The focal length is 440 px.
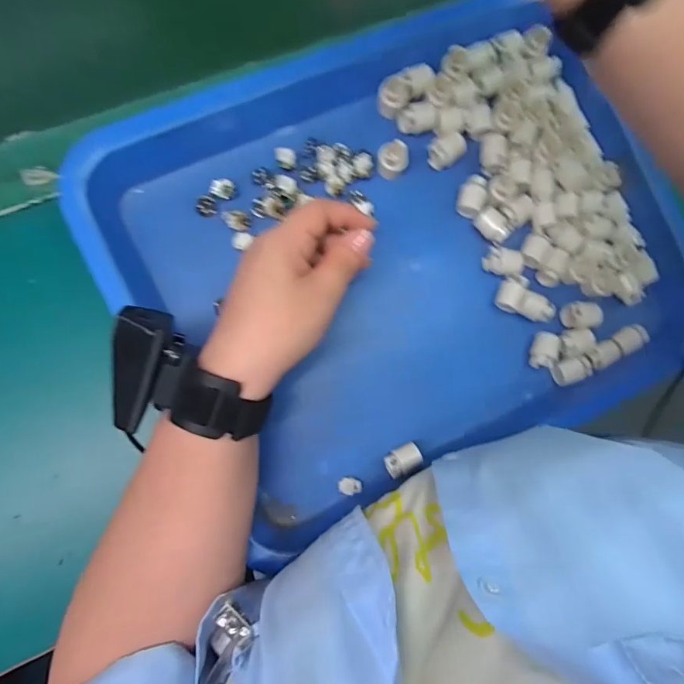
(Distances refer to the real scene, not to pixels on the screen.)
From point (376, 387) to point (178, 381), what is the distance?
161 mm

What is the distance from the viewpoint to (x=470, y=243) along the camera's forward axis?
0.36 meters

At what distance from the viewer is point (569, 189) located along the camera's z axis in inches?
14.19

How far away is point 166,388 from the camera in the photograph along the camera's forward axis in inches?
10.14

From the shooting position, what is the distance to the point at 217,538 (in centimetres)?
26.1

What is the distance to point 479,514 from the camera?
21.8cm

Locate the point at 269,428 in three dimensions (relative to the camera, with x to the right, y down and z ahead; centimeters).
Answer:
(-5.6, 6.8, 34.3)

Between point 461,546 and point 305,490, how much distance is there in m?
0.16

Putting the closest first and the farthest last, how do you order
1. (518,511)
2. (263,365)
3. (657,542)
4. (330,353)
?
(657,542) < (518,511) < (263,365) < (330,353)

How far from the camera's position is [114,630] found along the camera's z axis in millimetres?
258

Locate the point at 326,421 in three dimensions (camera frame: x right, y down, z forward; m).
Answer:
(-0.012, 0.064, 0.348)

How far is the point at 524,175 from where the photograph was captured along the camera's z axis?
364 mm

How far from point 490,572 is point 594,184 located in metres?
0.33

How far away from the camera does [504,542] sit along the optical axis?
201 millimetres

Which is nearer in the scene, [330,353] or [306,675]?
[306,675]

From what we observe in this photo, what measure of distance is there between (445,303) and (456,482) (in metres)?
0.17

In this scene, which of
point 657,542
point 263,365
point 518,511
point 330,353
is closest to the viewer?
point 657,542

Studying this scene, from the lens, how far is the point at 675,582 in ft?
0.51

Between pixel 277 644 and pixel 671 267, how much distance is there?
411 millimetres

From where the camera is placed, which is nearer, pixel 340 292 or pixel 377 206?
pixel 340 292

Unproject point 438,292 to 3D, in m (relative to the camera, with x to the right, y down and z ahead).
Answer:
(0.081, -0.041, 0.362)

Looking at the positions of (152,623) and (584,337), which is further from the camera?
(584,337)

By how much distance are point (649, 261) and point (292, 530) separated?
37.5cm
